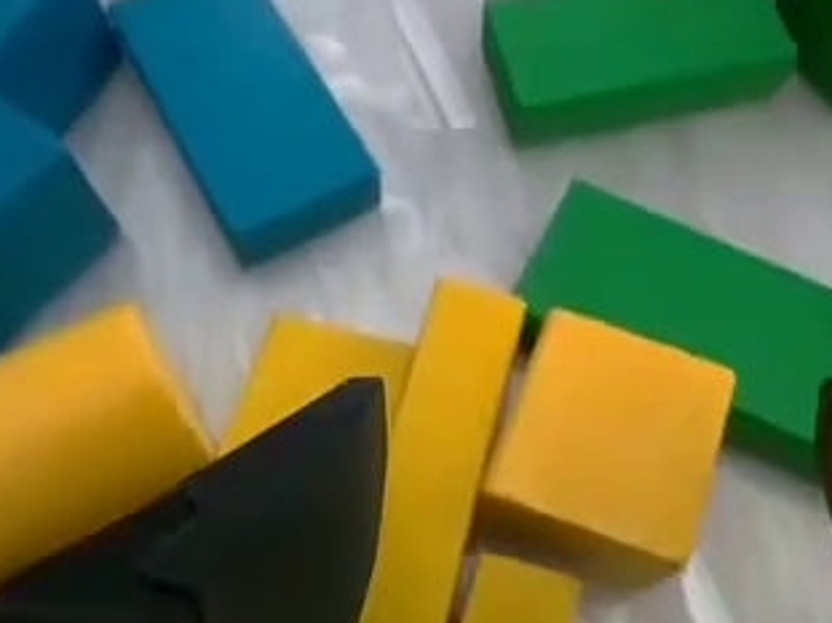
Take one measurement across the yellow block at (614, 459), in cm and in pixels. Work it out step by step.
True size ≈ 3.0 cm
Opposite edges: (503, 424), (710, 490)
Size in pixels = sqrt((710 - 503)^2 + (490 - 424)^2) = 217 px
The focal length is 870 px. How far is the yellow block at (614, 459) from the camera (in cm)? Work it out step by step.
Distance = focal length * true size / size in pixels = 870 * 3.0 / 217 = 12.0 cm
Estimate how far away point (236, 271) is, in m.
0.162
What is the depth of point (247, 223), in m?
0.151
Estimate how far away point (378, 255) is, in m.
0.166
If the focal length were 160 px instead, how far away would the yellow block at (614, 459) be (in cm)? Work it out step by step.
Distance = focal length * true size / size in pixels = 160 * 3.0 / 217 = 2.2 cm
